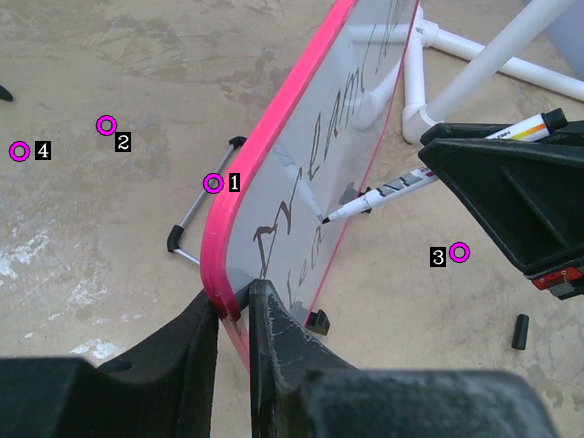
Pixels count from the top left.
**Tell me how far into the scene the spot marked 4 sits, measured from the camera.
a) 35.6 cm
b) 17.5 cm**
a) 35.6 cm

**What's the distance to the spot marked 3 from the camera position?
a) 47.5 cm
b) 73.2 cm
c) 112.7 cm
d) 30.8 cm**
a) 47.5 cm

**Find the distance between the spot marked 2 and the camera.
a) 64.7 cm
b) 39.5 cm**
b) 39.5 cm

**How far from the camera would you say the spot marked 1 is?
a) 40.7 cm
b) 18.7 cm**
a) 40.7 cm

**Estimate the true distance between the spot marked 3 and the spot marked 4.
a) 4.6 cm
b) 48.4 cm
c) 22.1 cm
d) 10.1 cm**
b) 48.4 cm

